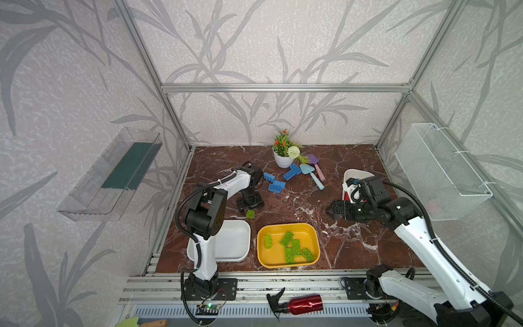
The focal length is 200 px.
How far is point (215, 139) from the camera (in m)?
1.244
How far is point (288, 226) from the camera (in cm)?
92.3
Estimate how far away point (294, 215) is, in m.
0.948
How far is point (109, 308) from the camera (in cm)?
69.6
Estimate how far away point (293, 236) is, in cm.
88.1
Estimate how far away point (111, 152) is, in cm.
69.9
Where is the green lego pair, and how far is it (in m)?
(306, 253), 0.815 m
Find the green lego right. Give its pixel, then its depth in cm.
(286, 240), 85.1 cm
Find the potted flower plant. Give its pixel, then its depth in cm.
(286, 152), 101.3 cm
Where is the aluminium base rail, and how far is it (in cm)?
(253, 288), 76.5 cm
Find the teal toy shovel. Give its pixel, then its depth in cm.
(306, 169), 109.7 cm
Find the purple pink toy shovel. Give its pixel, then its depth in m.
(313, 159), 1.162 m
